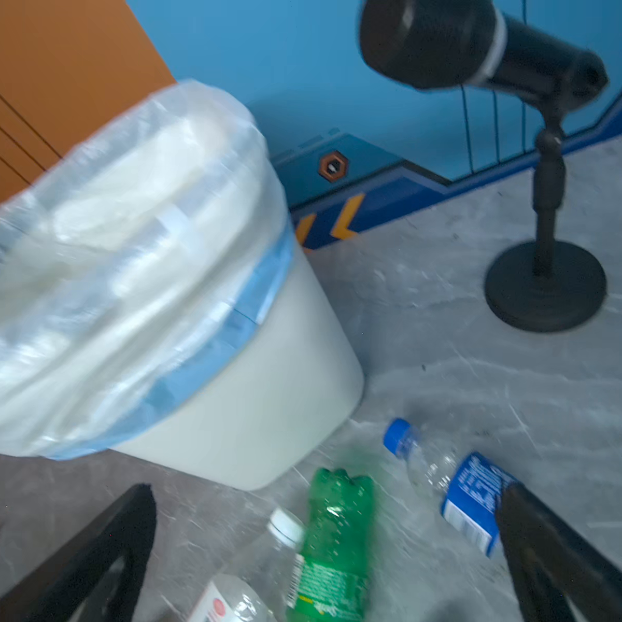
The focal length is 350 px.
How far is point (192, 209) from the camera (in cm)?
16.2
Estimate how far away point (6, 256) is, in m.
0.30
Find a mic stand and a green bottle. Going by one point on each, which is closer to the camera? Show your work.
Mic stand: at (546, 279), depth ≈ 37.0 cm
Green bottle: at (328, 590), depth ≈ 25.8 cm
Depths: 25.8 < 37.0
Answer: green bottle
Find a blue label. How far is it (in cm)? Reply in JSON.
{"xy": [480, 480], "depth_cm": 26.0}
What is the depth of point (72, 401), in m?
0.18
